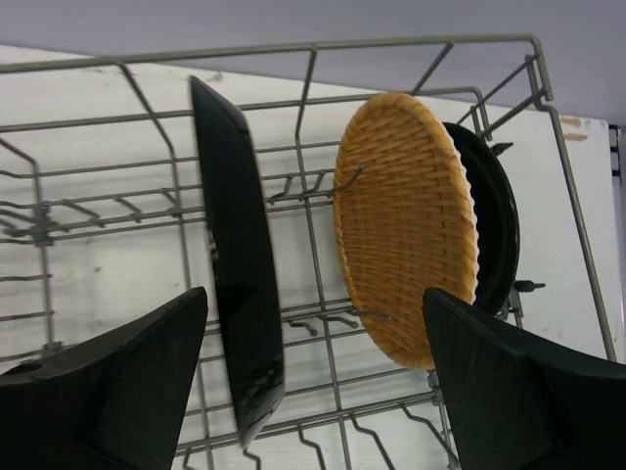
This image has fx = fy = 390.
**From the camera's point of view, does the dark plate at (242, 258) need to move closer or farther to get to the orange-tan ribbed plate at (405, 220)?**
farther

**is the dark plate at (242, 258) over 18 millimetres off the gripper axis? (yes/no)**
Yes

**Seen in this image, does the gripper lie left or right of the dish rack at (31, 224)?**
right

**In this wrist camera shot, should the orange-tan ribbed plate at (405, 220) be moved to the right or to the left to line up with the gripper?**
left

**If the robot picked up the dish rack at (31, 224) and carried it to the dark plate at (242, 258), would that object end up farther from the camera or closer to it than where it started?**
closer

